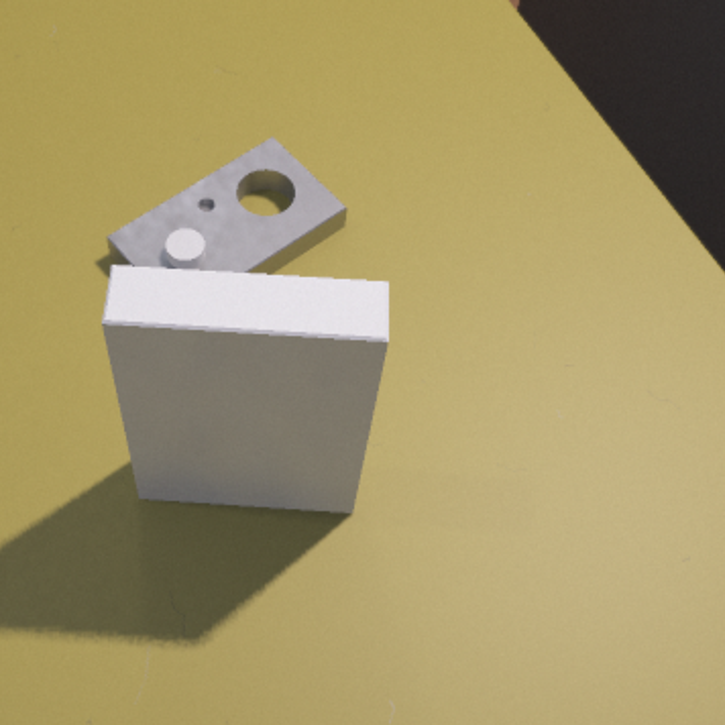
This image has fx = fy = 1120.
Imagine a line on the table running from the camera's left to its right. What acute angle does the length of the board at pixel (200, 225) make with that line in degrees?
41
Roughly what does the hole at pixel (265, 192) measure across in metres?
0.023
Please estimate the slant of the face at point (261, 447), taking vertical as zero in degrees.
0
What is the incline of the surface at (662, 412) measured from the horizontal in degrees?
0
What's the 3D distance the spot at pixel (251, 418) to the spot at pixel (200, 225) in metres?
0.124
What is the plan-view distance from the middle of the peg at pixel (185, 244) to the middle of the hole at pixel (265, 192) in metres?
0.042
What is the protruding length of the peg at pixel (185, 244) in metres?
0.006
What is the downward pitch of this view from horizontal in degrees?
59
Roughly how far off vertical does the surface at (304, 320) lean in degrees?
90
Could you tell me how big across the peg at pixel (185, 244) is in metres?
0.014
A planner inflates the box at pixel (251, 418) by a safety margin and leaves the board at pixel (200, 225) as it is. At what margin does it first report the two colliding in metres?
0.048
